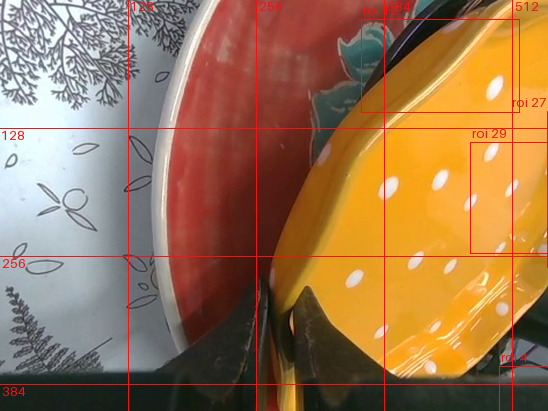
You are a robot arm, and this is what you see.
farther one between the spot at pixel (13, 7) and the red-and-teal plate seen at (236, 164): red-and-teal plate seen at (236, 164)
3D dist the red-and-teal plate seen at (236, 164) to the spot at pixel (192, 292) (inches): 1.7
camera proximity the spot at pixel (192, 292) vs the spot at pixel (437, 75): spot at pixel (437, 75)
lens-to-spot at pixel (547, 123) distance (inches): 7.3
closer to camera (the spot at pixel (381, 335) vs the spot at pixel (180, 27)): spot at pixel (180, 27)
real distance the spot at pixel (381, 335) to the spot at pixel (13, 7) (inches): 6.9
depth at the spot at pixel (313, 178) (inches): 5.0
